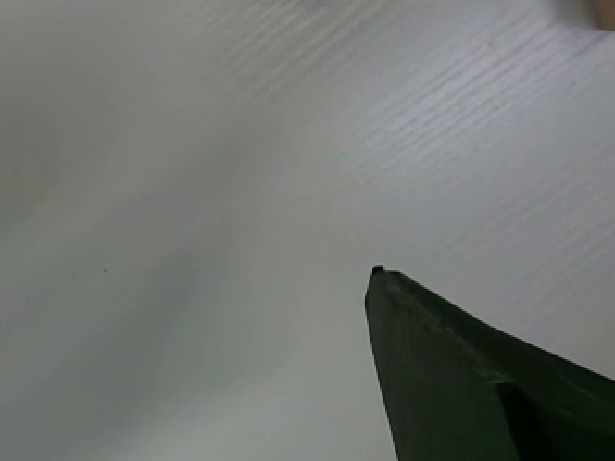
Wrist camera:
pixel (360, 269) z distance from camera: 26.4 cm.
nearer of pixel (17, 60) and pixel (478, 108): Pixel (17, 60).
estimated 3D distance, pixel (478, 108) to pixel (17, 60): 15.4 cm.
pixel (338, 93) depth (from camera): 24.1 cm.
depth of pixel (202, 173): 23.8 cm.
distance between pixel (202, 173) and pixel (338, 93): 5.2 cm.
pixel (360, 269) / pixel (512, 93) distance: 8.0 cm.
